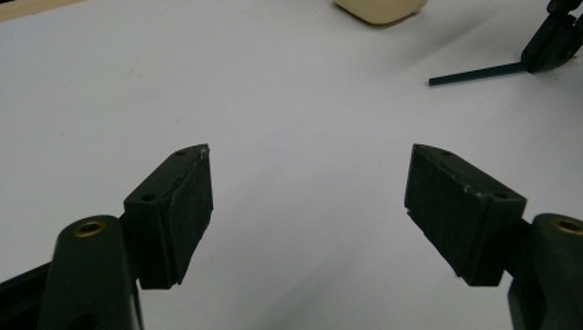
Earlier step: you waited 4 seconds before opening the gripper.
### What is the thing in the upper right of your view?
It is a thin, dark rod attached to a black part.

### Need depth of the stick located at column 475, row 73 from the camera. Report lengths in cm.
25.3 cm.

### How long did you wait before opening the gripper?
4 seconds

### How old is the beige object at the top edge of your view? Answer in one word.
Unknown

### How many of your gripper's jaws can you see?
Two jaws

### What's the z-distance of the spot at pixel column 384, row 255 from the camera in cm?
15.8 cm.

